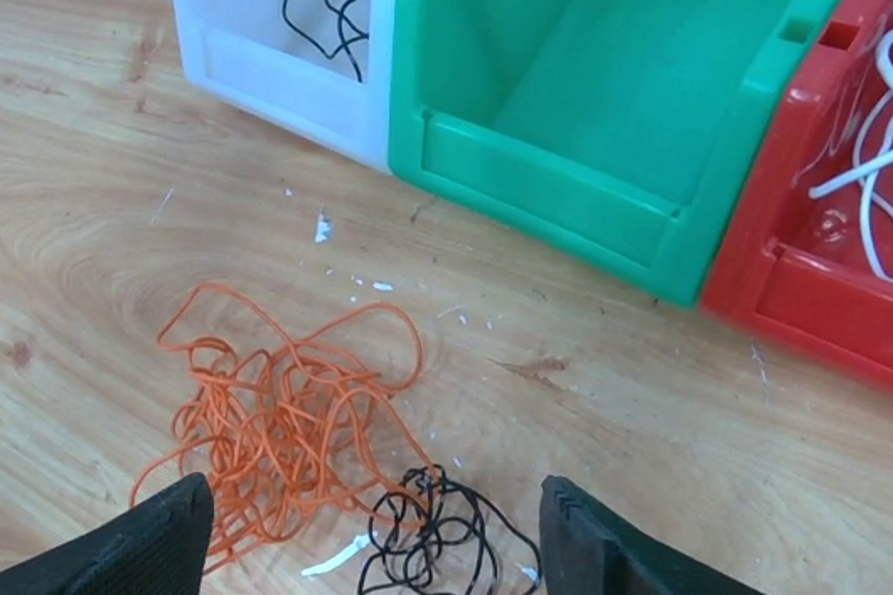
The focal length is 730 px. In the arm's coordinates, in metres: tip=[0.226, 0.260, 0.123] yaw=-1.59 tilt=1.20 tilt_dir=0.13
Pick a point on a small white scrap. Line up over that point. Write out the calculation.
Small white scrap: pixel (356, 546)
Going straight down, the gripper lands at: (508, 548)
Offset right in the picture ≈ -0.058 m
Offset up in the picture ≈ 0.003 m
Picture right, in the arm's axes = (cos(yaw), sin(yaw)) = (cos(-1.59), sin(-1.59)) = (-0.019, -1.000)
Picture up, in the arm's axes = (-sin(yaw), cos(yaw)) = (1.000, -0.019)
Move = offset right * picture right + offset up * picture up = -0.058 * (-0.019, -1.000) + 0.003 * (1.000, -0.019) = (0.004, 0.058) m
New position = tip + move = (0.226, 0.260) + (0.004, 0.058) = (0.230, 0.318) m
Length of the move = sqrt(0.004^2 + 0.058^2) = 0.058 m
Lined up before moving (within 0.02 m)? 0.058 >= 0.02, so no
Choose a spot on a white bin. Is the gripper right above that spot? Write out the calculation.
White bin: pixel (246, 54)
Going straight down, the gripper lands at: (508, 548)
Offset right in the picture ≈ -0.088 m
Offset up in the picture ≈ 0.195 m
Picture right, in the arm's axes = (cos(yaw), sin(yaw)) = (cos(-1.59), sin(-1.59)) = (-0.019, -1.000)
Picture up, in the arm's axes = (-sin(yaw), cos(yaw)) = (1.000, -0.019)
Move = offset right * picture right + offset up * picture up = -0.088 * (-0.019, -1.000) + 0.195 * (1.000, -0.019) = (0.197, 0.084) m
New position = tip + move = (0.226, 0.260) + (0.197, 0.084) = (0.423, 0.344) m
Length of the move = sqrt(0.197^2 + 0.084^2) = 0.214 m
Lined up (within 0.02 m)? 0.214 >= 0.02, so no
